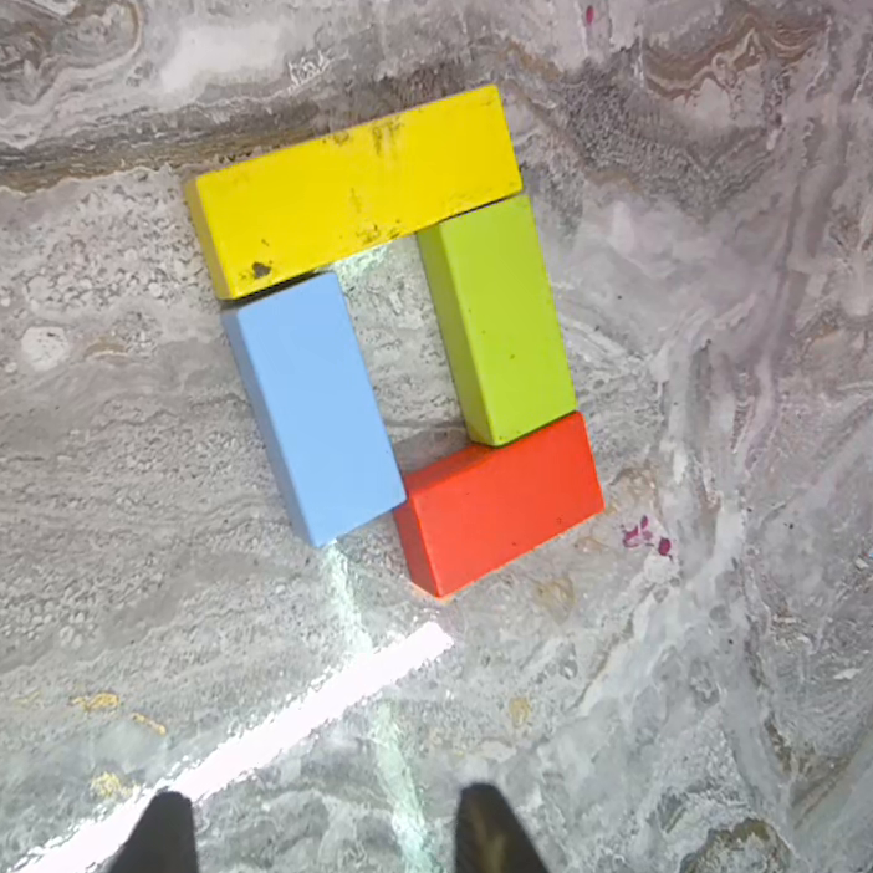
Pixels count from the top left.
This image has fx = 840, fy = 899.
The lime green block @ (481, 258) is approximately 0.033 m in width.
The blue block @ (291, 330) is approximately 0.030 m in width.
A string stretched from the yellow block @ (291, 212) to the lime green block @ (481, 258) would measure 0.056 m.
The estimated depth of the yellow block @ (291, 212) from the camera is 0.207 m.
Lengthwise, the lime green block @ (481, 258) comes in at around 0.060 m.
In the real world, the longest dimension of the blue block @ (291, 330) is about 0.060 m.
